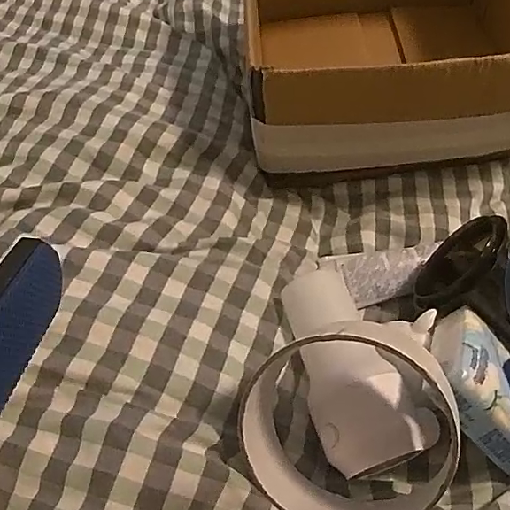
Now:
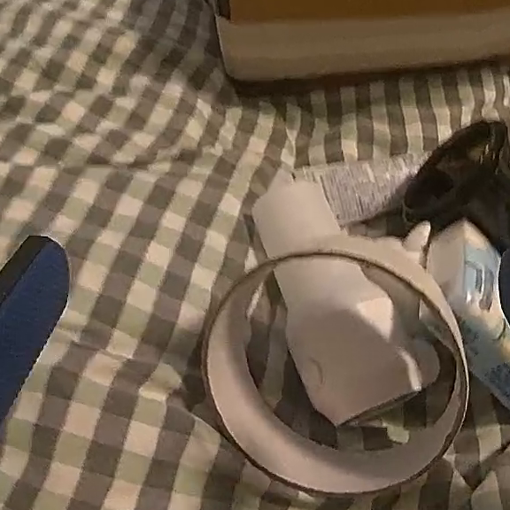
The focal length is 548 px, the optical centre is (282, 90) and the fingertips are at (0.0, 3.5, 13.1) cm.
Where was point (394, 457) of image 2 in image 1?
[397, 505]
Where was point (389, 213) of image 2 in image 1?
[401, 297]
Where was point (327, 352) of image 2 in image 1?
[343, 417]
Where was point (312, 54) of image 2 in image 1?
[337, 152]
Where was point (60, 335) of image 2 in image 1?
[115, 397]
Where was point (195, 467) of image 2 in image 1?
[228, 508]
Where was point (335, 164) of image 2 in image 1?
[355, 253]
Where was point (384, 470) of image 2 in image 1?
out of view
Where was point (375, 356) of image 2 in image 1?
[384, 421]
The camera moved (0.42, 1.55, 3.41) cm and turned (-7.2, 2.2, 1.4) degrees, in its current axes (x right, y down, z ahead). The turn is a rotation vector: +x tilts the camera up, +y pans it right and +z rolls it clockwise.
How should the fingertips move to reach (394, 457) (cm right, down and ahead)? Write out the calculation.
Same point in image 1: (397, 505)
Lens distortion: too large to triangulate
Depth by eye ≈ 15.4 cm
Right of the camera ≈ 3.8 cm
Down from the camera ≈ 12.5 cm
Offset = (right, down, depth) - fingertips = (3.8, 12.5, 15.4) - (0.0, 3.5, 13.1) = (3.8, 9.0, 2.3) cm
Would the fingertips close on that exact spot? no
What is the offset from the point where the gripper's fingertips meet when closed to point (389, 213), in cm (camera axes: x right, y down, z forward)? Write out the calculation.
Same point in image 1: (401, 297)
Lens distortion: too large to triangulate
Depth by eye ≈ 26.6 cm
Right of the camera ≈ 5.4 cm
Down from the camera ≈ 6.2 cm
Offset = (right, down, depth) - fingertips = (5.4, 6.2, 26.6) - (0.0, 3.5, 13.1) = (5.4, 2.7, 13.5) cm
Would the fingertips close on that exact spot? no
